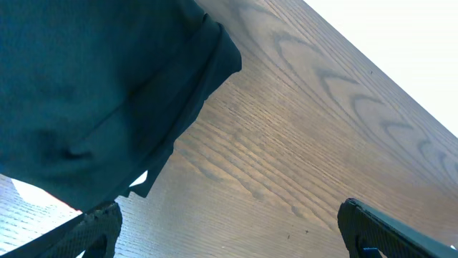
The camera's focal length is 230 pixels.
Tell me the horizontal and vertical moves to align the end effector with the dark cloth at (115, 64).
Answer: 9.7 cm left, then 3.5 cm up.
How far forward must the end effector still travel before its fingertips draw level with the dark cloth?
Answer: 12.9 cm.
